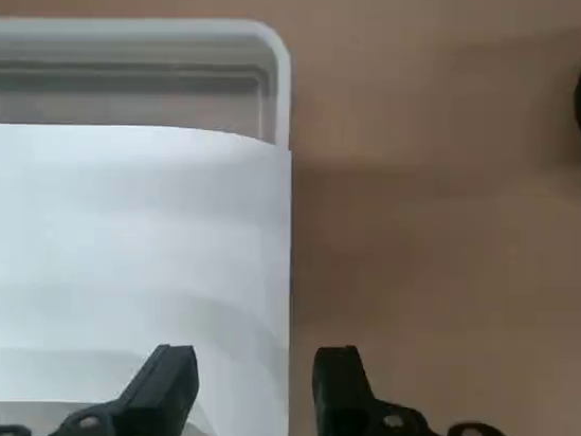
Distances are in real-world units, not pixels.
distance from the point at (165, 0) to the point at (171, 332) is roughly 21.1 centimeters
Comparing the point at (46, 192) with the point at (432, 375), the object at greater depth is the point at (432, 375).
The distance between the camera and the point at (131, 360) comes out to 29.7 centimeters.
